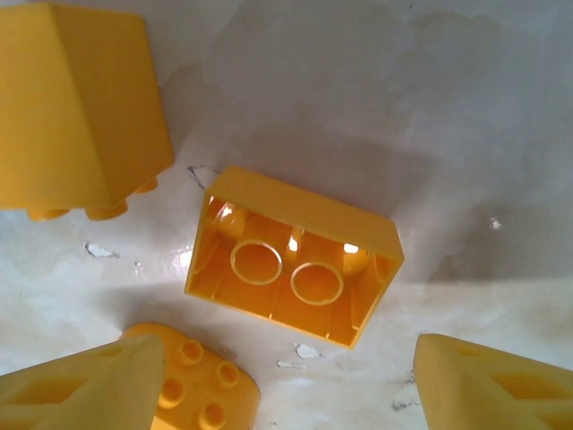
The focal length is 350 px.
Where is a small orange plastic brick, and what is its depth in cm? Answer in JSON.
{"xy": [289, 255], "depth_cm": 9.4}
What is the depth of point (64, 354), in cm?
15.0
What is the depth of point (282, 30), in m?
0.08
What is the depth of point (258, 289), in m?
0.10
